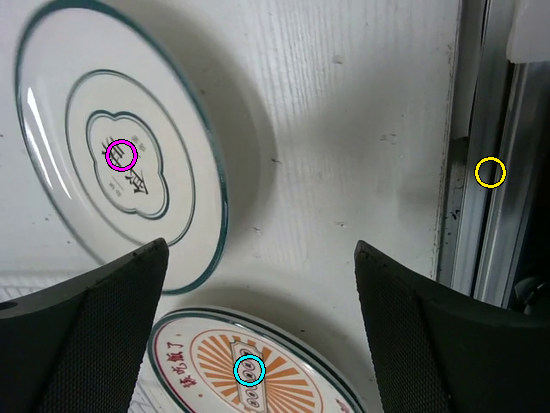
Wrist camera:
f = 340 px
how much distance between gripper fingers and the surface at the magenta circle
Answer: ~14.0 centimeters
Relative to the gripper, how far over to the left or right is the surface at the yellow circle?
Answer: right: 10.0 centimeters
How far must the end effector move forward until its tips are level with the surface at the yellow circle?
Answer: ~2.4 centimeters
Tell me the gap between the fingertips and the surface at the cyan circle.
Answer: ~17.9 centimeters
